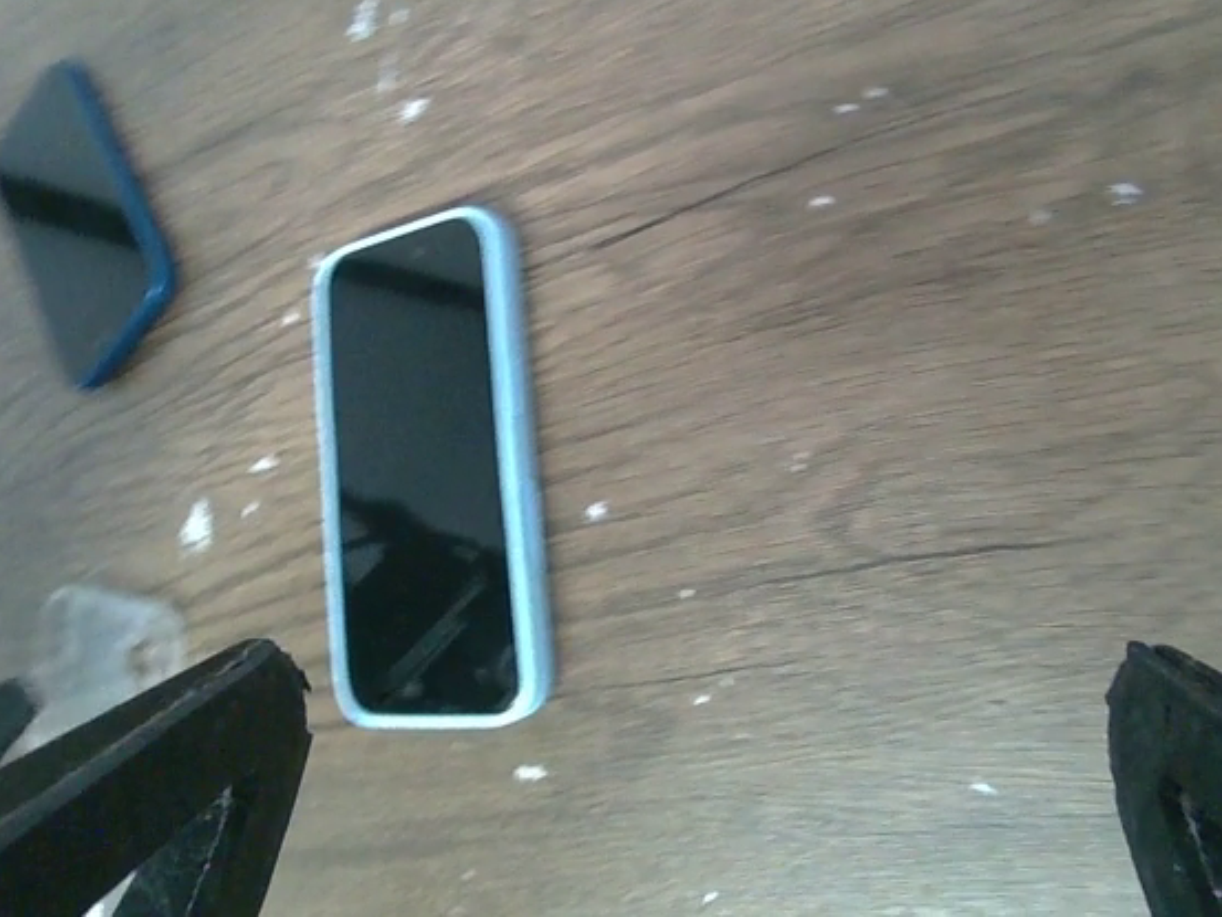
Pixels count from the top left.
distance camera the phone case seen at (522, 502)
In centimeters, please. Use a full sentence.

The phone case seen at (522, 502) appears at a camera distance of 24 cm.

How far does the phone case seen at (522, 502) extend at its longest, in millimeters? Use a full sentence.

Tip to tip, the phone case seen at (522, 502) measures about 152 mm.

